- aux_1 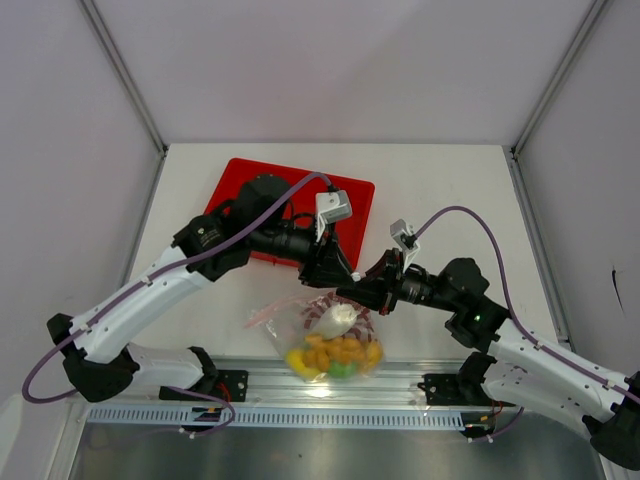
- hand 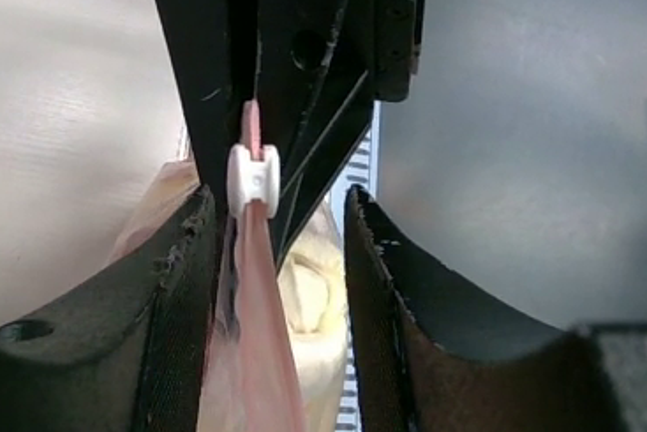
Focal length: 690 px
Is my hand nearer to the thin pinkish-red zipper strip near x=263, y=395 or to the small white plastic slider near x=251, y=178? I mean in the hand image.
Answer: The small white plastic slider
